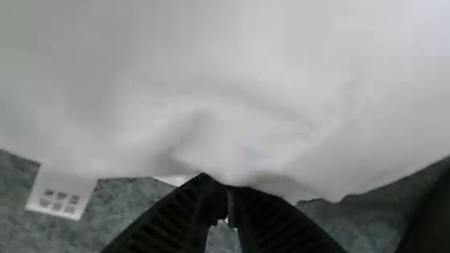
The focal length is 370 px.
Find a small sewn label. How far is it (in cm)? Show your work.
Position in the image: (60, 197)
Opposite edges: (32, 186), (88, 201)
Span in the image = sqrt((88 - 32)^2 + (201 - 186)^2) = 58 px
Actual span ≈ 2.1 cm
Distance from the camera = focal length * actual span / span in the image = 370 * 2.1 / 58 = 13.4 cm
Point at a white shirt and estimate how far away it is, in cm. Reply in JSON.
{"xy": [266, 60], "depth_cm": 11.3}
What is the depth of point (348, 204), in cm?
12.1
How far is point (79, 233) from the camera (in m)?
0.146
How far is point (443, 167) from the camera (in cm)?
11.2
